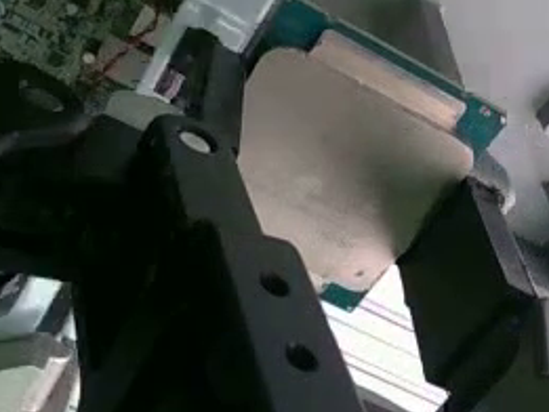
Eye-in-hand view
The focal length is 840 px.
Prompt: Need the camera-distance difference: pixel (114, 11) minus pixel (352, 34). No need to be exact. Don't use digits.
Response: Eight inches

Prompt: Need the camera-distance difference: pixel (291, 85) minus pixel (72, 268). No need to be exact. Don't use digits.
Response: One inch

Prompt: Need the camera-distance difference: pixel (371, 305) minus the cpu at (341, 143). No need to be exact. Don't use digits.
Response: Twelve inches

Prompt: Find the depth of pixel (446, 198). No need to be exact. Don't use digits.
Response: Six inches

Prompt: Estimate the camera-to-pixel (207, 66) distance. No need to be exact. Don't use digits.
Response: Five inches

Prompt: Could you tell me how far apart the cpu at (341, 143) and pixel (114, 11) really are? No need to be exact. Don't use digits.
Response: Nine inches

